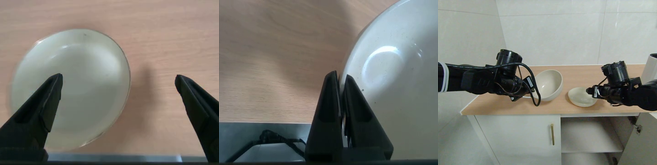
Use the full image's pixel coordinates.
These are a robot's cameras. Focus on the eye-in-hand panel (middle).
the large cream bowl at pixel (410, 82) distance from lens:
0.167 m.
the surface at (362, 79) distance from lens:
0.154 m.
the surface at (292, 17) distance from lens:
0.181 m.
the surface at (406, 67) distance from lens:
0.165 m.
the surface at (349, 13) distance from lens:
0.239 m.
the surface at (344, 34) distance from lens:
0.227 m.
